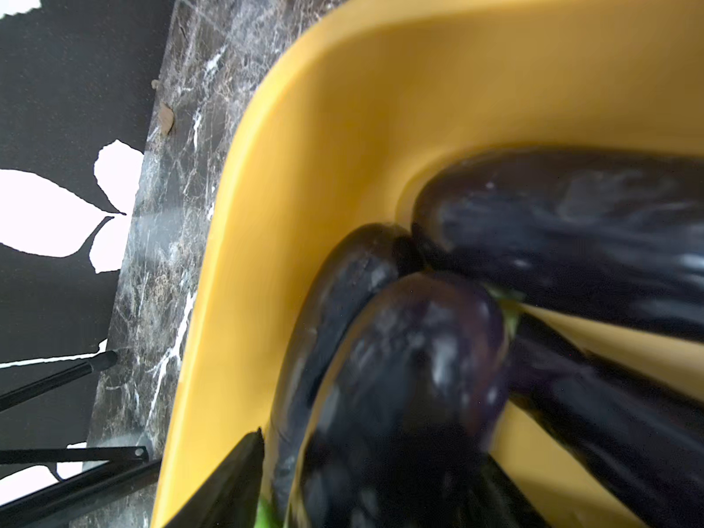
Estimate the true distance between the spot at pixel column 38, row 320 and the spot at pixel column 276, row 149. A rough figure will do. Answer: 40 centimeters
Estimate the true distance between the spot at pixel column 640, row 197 and the spot at pixel column 176, row 213. A rough figure will do. Answer: 30 centimeters
Estimate the camera's range to the spot at pixel column 276, row 149. A rough figure will do. Answer: 8 centimeters
Is the gap between the camera and the spot at pixel column 38, row 320 smaller than 67 centimeters? Answer: yep
Give me the depth of the spot at pixel column 28, row 296. A rough figure will do. Answer: 30 centimeters
From where this photo was taken, how far away is the spot at pixel column 650, row 168? A rough figure will do. Answer: 6 centimeters
I need to know: is the spot at pixel column 176, row 213 nearer the camera than the spot at pixel column 280, row 20 is? Answer: nope
